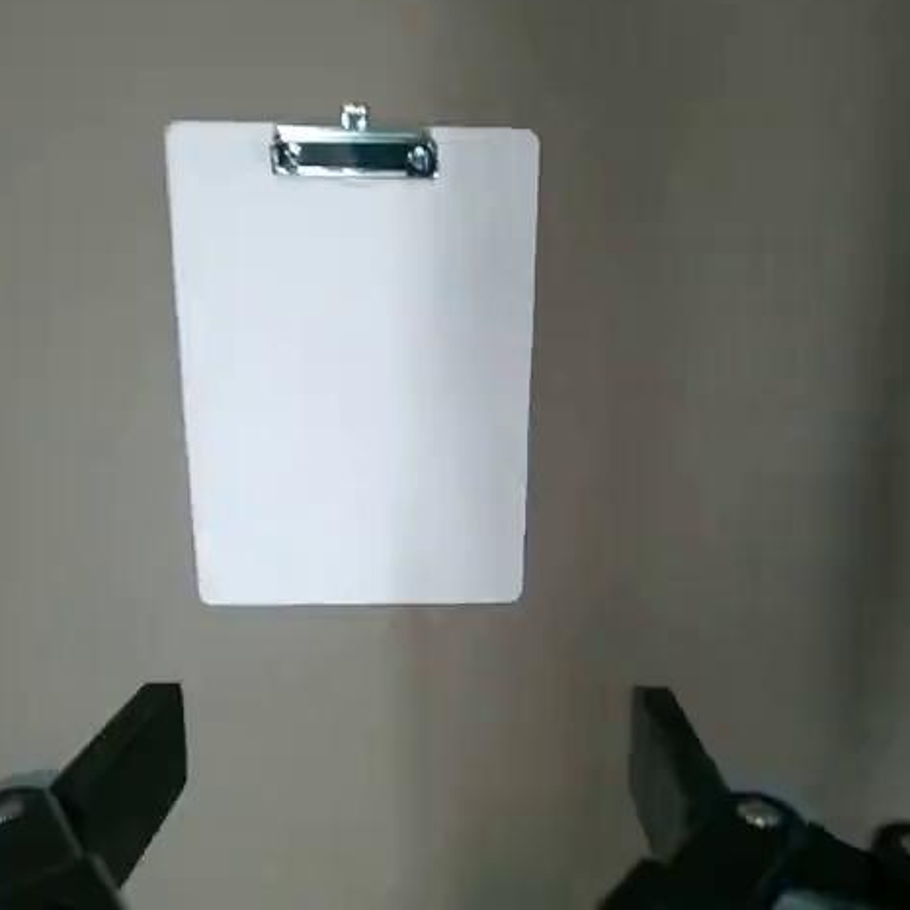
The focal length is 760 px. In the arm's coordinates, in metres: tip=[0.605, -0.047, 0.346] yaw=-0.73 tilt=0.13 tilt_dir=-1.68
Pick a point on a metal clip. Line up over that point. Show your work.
Metal clip: pixel (352, 149)
Going straight down, the gripper lands at: (408, 408)
Error right in the picture ~ -0.030 m
Error up in the picture ~ 0.158 m
Picture right, in the arm's axes = (cos(yaw), sin(yaw)) = (cos(-0.73), sin(-0.73)) = (0.745, -0.667)
Picture up, in the arm's axes = (-sin(yaw), cos(yaw)) = (0.667, 0.745)
Move = error right * picture right + error up * picture up = -0.030 * (0.745, -0.667) + 0.158 * (0.667, 0.745) = (0.083, 0.138) m
Goal = tip + move = (0.605, -0.047) + (0.083, 0.138) = (0.688, 0.091) m
Distance to move = sqrt(0.083**2 + 0.138**2) = 0.161 m
Lined up before the move (within 0.02 m)? 0.161 >= 0.02, so no
